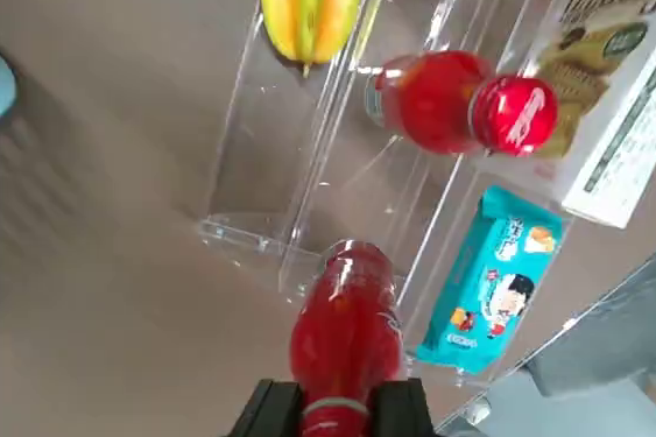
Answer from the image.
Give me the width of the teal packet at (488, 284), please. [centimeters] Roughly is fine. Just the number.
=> 5
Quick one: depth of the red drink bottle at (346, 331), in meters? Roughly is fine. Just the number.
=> 0.16
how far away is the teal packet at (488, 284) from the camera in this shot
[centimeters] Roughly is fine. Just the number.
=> 27
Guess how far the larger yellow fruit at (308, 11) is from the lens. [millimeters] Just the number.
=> 307
